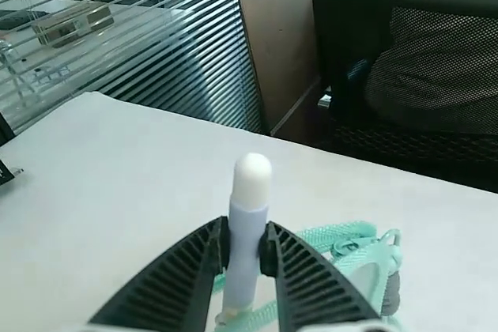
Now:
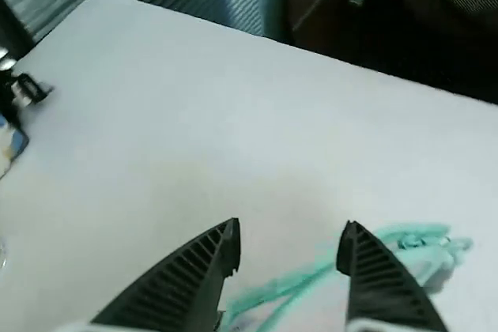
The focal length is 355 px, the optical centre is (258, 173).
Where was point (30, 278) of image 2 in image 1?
out of view
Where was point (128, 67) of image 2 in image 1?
[102, 156]
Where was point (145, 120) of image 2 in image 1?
[111, 204]
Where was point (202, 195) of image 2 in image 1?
hidden
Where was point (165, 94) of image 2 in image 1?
[136, 179]
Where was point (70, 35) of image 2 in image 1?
[49, 130]
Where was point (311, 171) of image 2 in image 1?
hidden
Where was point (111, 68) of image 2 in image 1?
[84, 157]
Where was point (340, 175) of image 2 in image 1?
hidden
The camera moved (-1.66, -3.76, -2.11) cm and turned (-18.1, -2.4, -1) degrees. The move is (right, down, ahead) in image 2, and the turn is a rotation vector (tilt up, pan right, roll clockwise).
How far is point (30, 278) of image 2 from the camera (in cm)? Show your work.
Match in image 1: out of view, so can't triangulate
Depth by eye ≈ 39.2 cm
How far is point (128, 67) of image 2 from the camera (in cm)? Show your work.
Match in image 1: (102, 156)
Lens distortion: small
With the camera's turn undone = (102, 156) rotated by (18.1, 2.4, 1) degrees = (111, 36)
Parallax in y = 36 - 67 = -31 px
Pixels from centre = 36 - 173 = -137 px
Depth = (focal length * move down - pixels from centre * move ahead) / parallax = (355 * (-3.76) - (-137) * (-2.11)) / (-31) = (-1334.8 - 289.07) / (-31) = -1623.87 / (-31) = 52.4 cm
